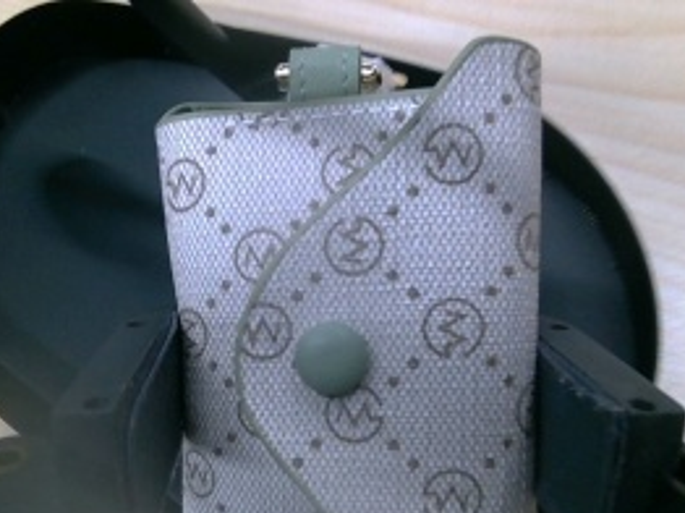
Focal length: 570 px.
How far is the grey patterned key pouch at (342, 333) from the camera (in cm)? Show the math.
Physical size ≈ 5.1 cm
Opposite edges: (186, 333), (534, 333)
Size in pixels = 534 − 186 = 348 px
Distance from the camera = focal length × physical size ÷ size in pixels = 570 × 5.1 ÷ 348 = 8.4 cm
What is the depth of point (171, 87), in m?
0.23
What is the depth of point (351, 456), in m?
0.08
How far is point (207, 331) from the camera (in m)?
0.09
